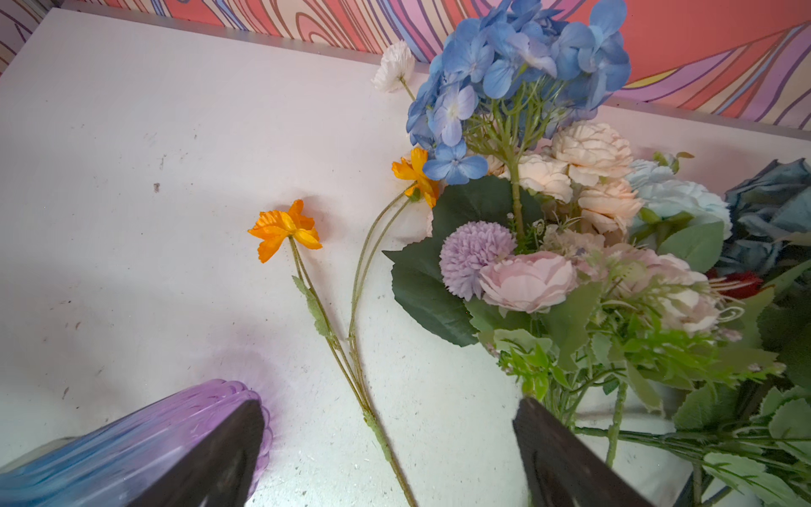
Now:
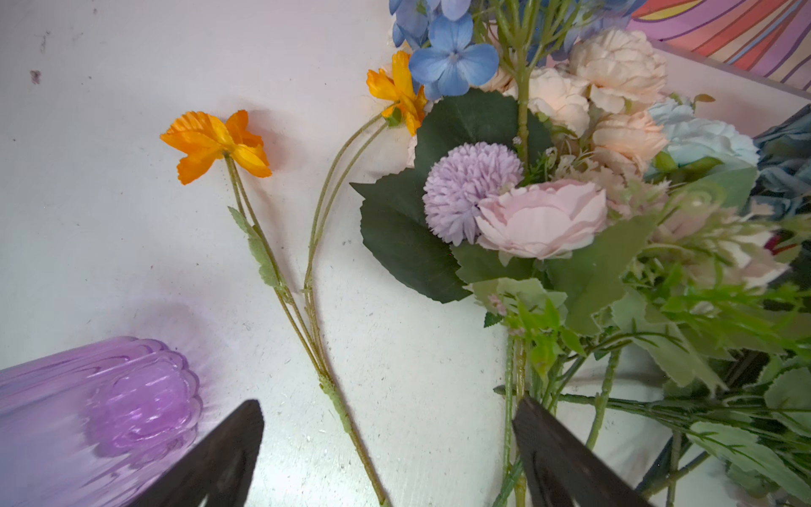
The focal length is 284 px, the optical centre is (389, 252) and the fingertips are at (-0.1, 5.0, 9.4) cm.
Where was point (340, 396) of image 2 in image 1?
[381, 429]
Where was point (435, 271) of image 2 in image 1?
[454, 320]
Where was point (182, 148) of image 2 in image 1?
[261, 236]
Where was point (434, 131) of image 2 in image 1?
[446, 208]
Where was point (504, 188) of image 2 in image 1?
[500, 257]
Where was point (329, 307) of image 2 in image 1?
[369, 351]
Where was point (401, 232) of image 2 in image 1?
[424, 289]
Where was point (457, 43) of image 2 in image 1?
[456, 155]
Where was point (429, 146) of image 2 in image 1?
[442, 220]
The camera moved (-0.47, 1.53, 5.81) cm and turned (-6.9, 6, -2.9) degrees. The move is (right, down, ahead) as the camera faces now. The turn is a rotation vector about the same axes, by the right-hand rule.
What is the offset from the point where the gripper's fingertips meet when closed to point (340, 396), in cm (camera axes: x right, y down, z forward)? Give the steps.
Same point in image 1: (381, 429)
Lens distortion: small, but non-square pixels can throw off triangulation
Depth by eye ≈ 23.2 cm
Right of the camera ≈ -3.9 cm
Down from the camera ≈ 11.0 cm
Offset = (right, down, depth) - fingertips = (-3.9, 11.0, 23.2) - (-0.1, 5.0, 9.4) = (-3.8, 6.0, 13.8) cm
Is that point where the fingertips would close? no
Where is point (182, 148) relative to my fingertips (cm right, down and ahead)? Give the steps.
Same point in image 1: (261, 236)
Lens distortion: small, but non-square pixels can throw off triangulation
Depth by eye ≈ 19.4 cm
Right of the camera ≈ -14.1 cm
Down from the camera ≈ -6.7 cm
Offset = (right, down, depth) - fingertips = (-14.1, -6.7, 19.4) - (-0.1, 5.0, 9.4) = (-14.0, -11.7, 10.0) cm
Is that point where the fingertips would close? no
